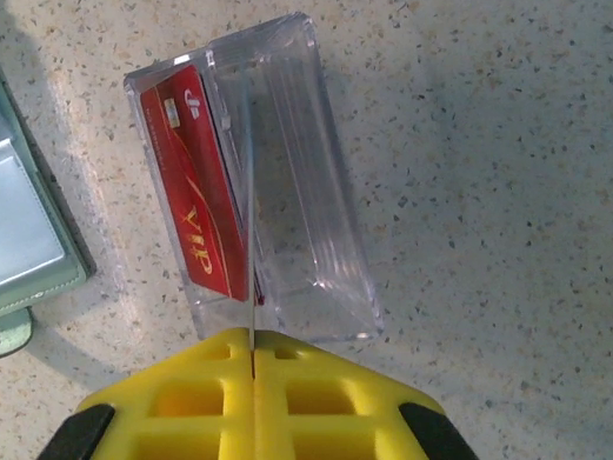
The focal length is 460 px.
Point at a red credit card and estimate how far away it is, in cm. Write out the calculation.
Position in the image: (177, 112)
Edge pixels: (167, 79), (225, 295)
Span in the image = √((225 − 167)² + (295 − 79)²) = 224 px
Real span ≈ 8.5 cm
Depth = focal length × real span / span in the image = 460 × 8.5 / 224 = 17.5 cm
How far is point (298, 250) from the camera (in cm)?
20.8
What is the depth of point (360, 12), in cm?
18.8
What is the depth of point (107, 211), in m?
0.218
